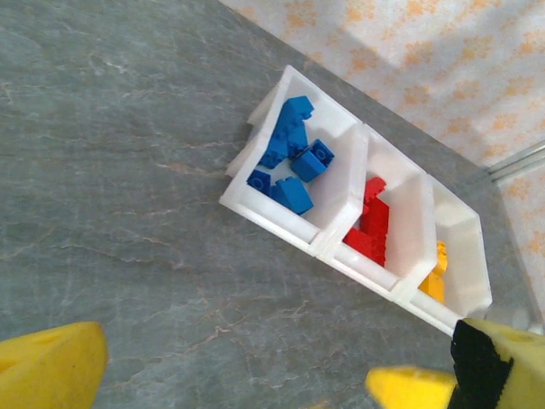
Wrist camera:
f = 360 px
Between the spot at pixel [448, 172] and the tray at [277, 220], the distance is 0.511 m.
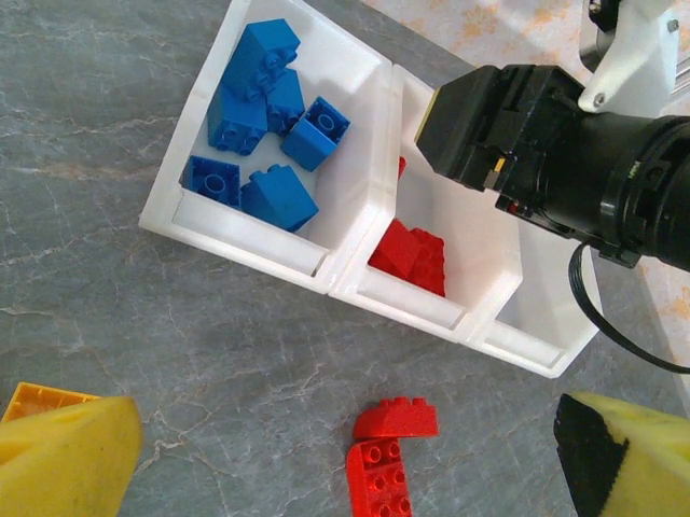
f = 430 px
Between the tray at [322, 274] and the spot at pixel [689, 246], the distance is 0.179 m.
